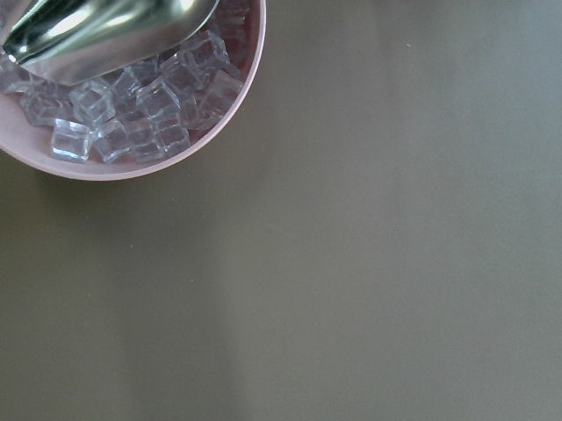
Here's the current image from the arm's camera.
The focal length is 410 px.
Q1. From this vantage point, how far off is the surface at (241, 166) in inches? Just the number.
A1. 13.4

Q2. Next: the surface at (107, 35) or the surface at (24, 360), which is closer to the camera?
A2. surface at (107, 35)

Q3. How far back from the lens is the surface at (322, 101) in inches? Just the number.
A3. 13.4

Q4. Estimate depth: the surface at (32, 301). (Unit: inches) Just the number.
A4. 13.3

Q5. For this image, is the surface at (206, 403) less than 8 inches away from the camera? Reply YES or NO.
A5. NO

Q6. How far back from the lens is the surface at (508, 87) in inches? Just the number.
A6. 13.5

Q7. Q: distance between the surface at (241, 166) and the surface at (508, 87) in inches? Just the number.
A7. 9.3

Q8. Please determine how far apart the surface at (206, 403) and the surface at (24, 360) are. (Unit: inches) Just the number.
A8. 6.2

